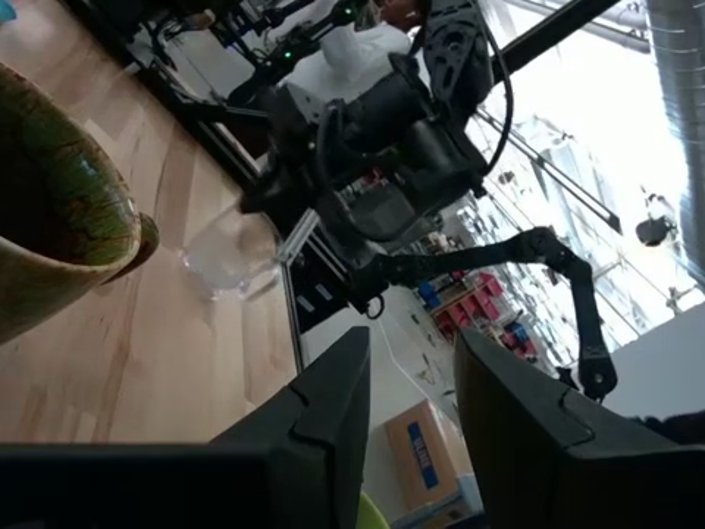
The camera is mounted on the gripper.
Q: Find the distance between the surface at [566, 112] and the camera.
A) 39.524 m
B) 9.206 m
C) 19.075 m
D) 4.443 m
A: D
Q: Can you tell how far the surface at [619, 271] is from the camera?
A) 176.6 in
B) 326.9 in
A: A
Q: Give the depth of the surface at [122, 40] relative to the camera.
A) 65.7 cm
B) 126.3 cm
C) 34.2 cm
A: A
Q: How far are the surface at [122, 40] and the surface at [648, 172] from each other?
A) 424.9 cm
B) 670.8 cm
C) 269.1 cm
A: A
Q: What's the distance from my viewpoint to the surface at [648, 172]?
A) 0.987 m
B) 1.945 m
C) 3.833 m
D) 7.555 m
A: C
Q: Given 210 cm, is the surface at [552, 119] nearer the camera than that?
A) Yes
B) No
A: B
